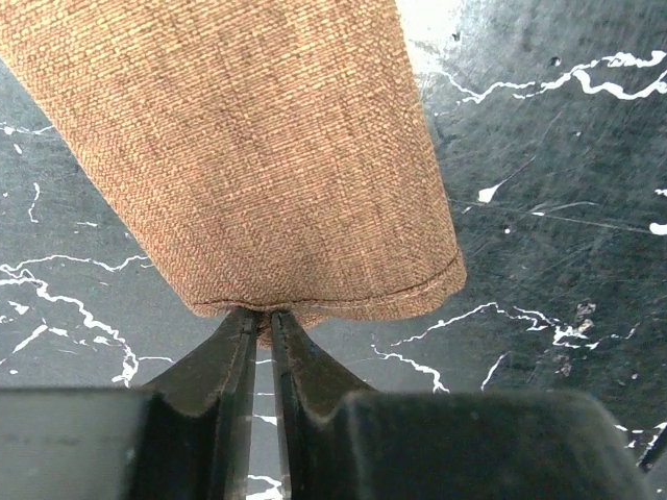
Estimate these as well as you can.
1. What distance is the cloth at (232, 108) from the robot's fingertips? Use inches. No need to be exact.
3in
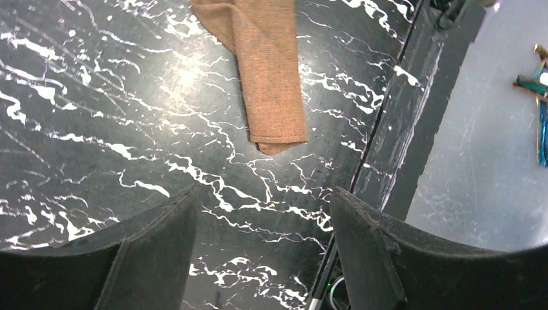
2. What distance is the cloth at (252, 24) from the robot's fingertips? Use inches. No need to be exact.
11in
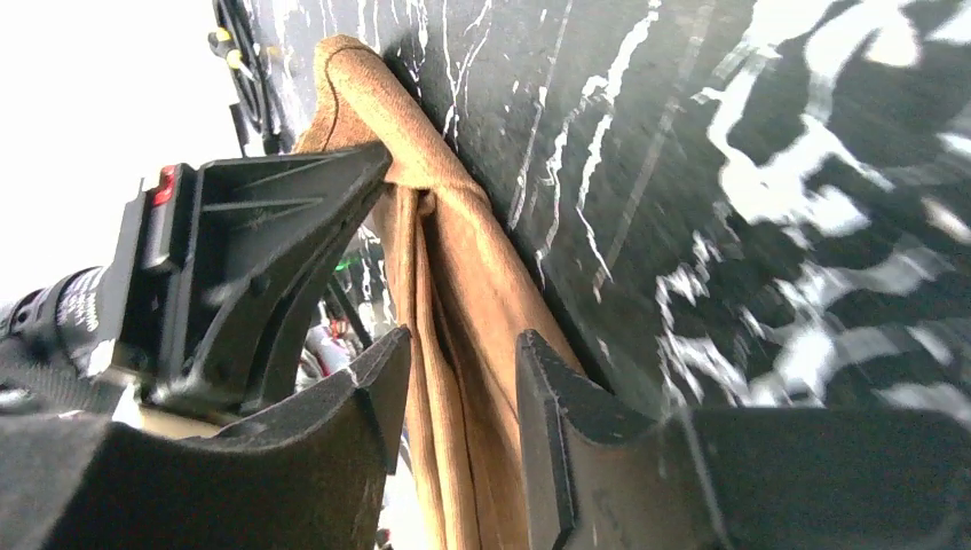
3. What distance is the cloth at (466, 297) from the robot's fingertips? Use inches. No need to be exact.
2in
